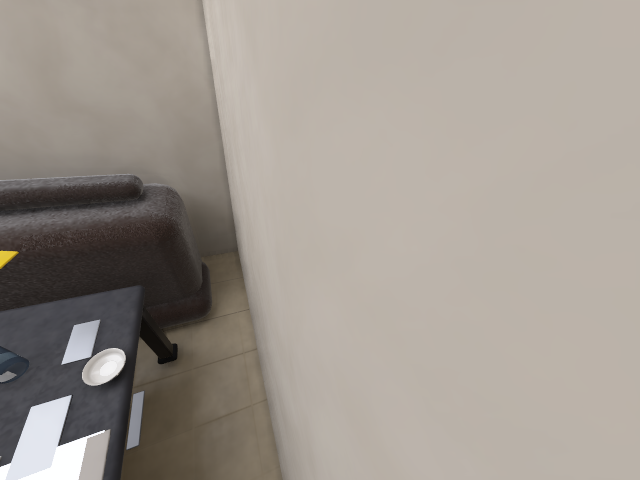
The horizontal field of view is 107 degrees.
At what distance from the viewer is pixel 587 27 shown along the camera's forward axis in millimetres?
39

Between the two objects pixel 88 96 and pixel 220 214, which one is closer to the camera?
pixel 88 96

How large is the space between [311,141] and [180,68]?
1679 millimetres

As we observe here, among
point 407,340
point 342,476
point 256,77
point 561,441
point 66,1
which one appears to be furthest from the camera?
point 66,1

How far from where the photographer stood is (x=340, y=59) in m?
0.109

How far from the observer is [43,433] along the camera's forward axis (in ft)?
2.688

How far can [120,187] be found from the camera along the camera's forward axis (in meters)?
1.330

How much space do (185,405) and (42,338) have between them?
0.872 m

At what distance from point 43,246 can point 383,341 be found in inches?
69.65

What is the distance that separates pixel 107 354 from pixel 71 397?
0.524 ft

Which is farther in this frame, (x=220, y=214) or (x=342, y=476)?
(x=220, y=214)

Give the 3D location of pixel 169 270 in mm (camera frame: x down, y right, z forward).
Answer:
(200, -985, 1548)

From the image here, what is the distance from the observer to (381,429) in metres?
0.130

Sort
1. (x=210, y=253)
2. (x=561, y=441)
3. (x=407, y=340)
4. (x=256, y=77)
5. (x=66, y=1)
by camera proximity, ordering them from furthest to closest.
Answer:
(x=210, y=253), (x=66, y=1), (x=256, y=77), (x=407, y=340), (x=561, y=441)

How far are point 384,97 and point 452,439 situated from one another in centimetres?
12.3

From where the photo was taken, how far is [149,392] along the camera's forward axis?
1.539m

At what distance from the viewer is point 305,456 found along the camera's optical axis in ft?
1.323

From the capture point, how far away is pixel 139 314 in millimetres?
1172

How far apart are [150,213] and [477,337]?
1.666 meters

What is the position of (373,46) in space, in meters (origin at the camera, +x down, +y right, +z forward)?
(-0.072, 0.020, 0.087)

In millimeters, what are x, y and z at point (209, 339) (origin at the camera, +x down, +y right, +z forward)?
(767, -852, 1822)

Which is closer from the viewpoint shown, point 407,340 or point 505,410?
point 505,410

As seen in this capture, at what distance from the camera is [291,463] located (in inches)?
26.37
